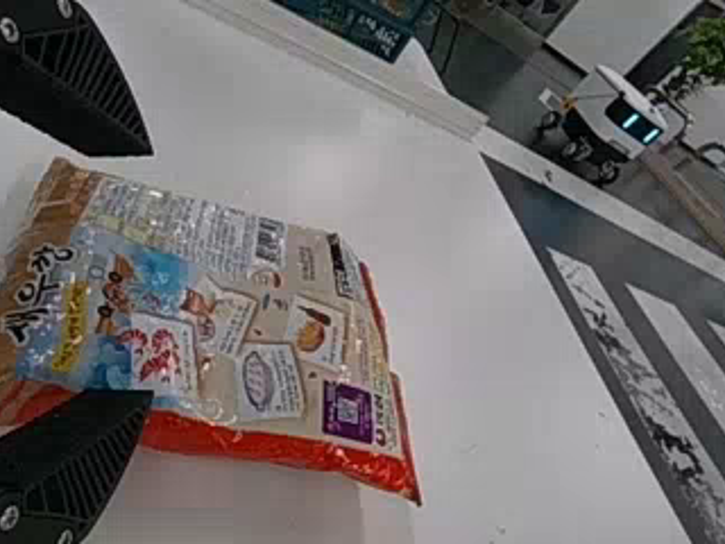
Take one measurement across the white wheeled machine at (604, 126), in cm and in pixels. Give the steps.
Real size: about 79.5 cm
Edge pixels: (571, 93), (635, 157)
Size in the image = sqrt((635 - 571)^2 + (157 - 93)^2) = 91 px
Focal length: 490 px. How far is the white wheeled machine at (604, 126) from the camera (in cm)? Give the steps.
Distance from the camera = focal length * real size / size in the image = 490 * 79.5 / 91 = 428.1 cm
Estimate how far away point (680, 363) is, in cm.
268.4
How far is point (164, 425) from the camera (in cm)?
20.6
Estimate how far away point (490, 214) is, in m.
0.623
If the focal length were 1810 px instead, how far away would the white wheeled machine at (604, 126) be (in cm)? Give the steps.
Distance from the camera = focal length * real size / size in the image = 1810 * 79.5 / 91 = 1581.3 cm
